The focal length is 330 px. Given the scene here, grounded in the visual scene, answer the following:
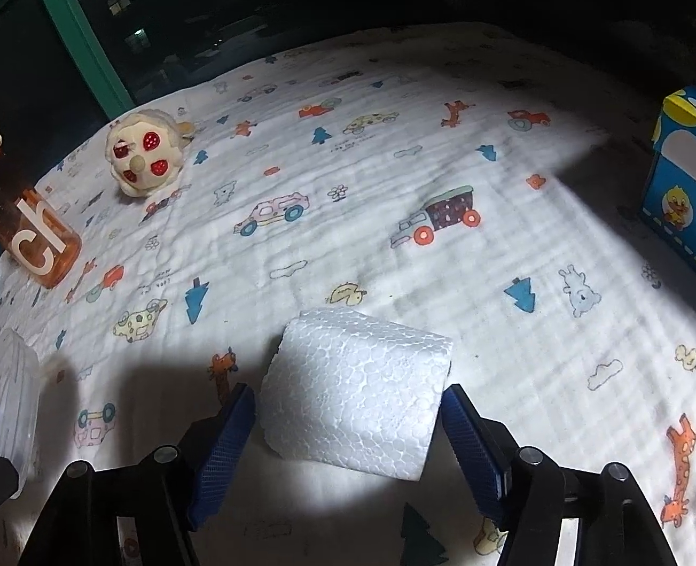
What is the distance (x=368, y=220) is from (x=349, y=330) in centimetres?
8.4

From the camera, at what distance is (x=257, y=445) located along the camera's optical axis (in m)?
0.125

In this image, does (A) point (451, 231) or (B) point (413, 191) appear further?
(B) point (413, 191)

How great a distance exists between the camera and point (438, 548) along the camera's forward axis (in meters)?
0.086

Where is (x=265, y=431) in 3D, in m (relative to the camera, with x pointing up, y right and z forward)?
(-0.056, -0.031, 0.113)

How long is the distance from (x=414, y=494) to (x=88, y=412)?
201 millimetres

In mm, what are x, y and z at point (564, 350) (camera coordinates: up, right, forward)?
(-27, 92, 116)

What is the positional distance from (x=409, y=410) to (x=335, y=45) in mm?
511

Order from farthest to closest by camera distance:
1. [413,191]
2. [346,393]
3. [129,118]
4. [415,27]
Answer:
[415,27] → [129,118] → [413,191] → [346,393]

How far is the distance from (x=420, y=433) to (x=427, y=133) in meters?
0.212

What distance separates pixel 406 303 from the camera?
14.9cm

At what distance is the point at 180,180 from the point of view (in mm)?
283

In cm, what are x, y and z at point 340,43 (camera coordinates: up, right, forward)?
(37.2, -1.1, 41.0)

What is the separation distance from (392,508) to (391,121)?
0.264 metres

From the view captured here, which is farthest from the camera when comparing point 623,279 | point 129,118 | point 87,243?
point 87,243

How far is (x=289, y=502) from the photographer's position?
0.108 metres

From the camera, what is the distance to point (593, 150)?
0.600 feet

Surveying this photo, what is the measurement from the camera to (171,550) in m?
0.040

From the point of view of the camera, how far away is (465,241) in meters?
0.161

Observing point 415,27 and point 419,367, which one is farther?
point 415,27

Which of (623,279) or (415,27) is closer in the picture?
(623,279)

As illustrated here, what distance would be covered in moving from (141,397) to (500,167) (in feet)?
0.848

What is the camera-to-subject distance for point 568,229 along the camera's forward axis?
149 mm
